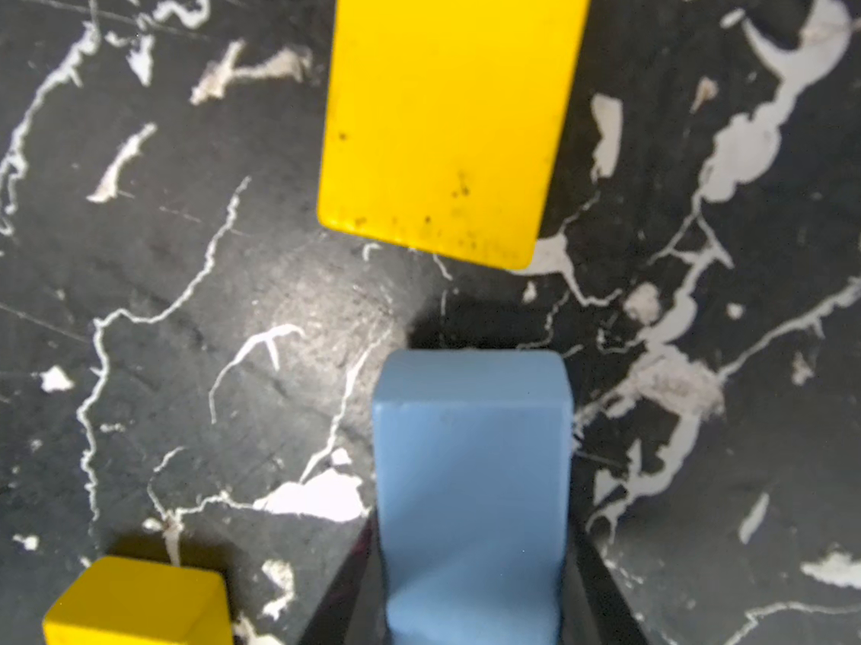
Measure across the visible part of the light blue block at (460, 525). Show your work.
Physical span ≈ 2.8 cm
Endpoints: (379, 525), (566, 525)
Apparent span = 566 - 379 = 187 px
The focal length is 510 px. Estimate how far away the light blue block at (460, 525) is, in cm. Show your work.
Distance = focal length × physical span / apparent span = 510 × 2.8 / 187 = 7.6 cm
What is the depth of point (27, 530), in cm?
11.1
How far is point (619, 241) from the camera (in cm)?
8.0
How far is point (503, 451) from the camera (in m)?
0.072
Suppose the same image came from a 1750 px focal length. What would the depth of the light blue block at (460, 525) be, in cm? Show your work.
Distance = focal length × physical span / apparent span = 1750 × 2.8 / 187 = 26.2 cm
